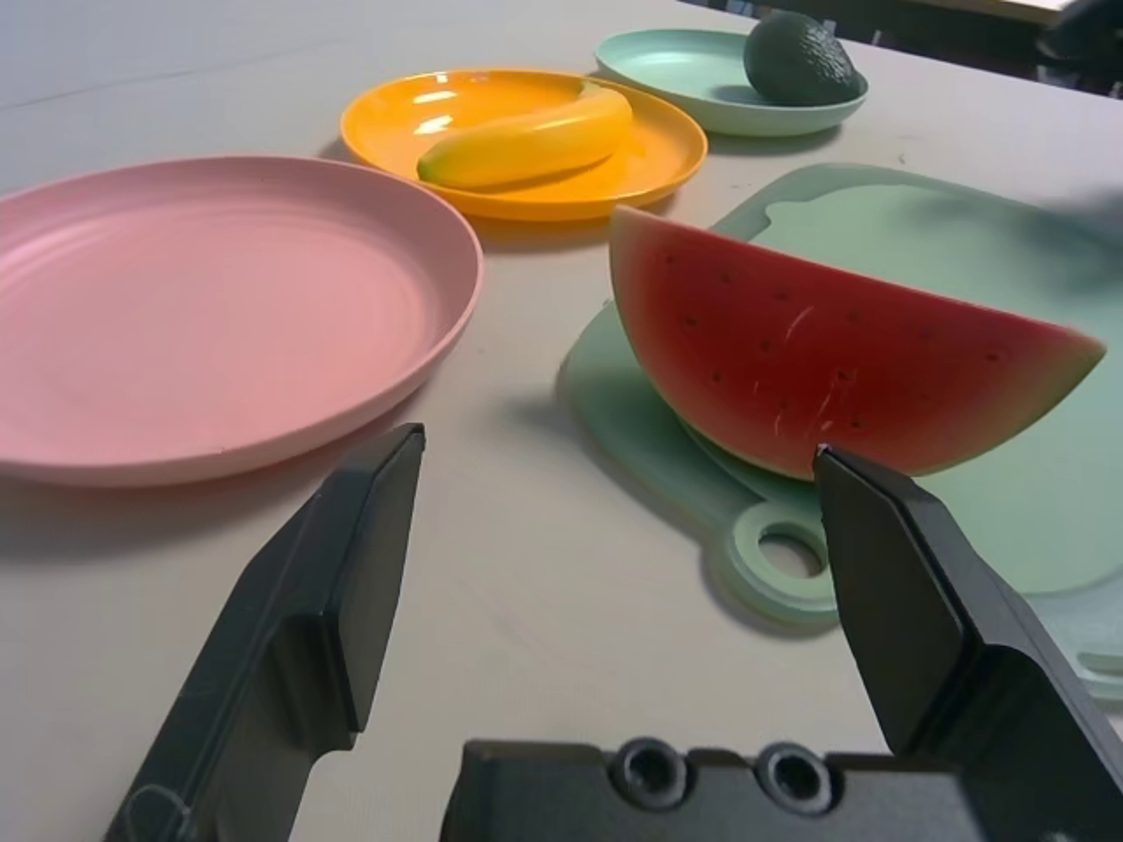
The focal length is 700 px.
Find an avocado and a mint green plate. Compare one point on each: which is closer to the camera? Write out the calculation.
Avocado: at (797, 65), depth ≈ 50.0 cm
Mint green plate: at (692, 69), depth ≈ 56.5 cm
Comparison: 50.0 < 56.5
Closer: avocado
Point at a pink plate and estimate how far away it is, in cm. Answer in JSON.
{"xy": [213, 316], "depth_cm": 26.1}
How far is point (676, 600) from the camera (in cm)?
18.9
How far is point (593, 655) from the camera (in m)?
0.176
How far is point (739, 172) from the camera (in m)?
0.416
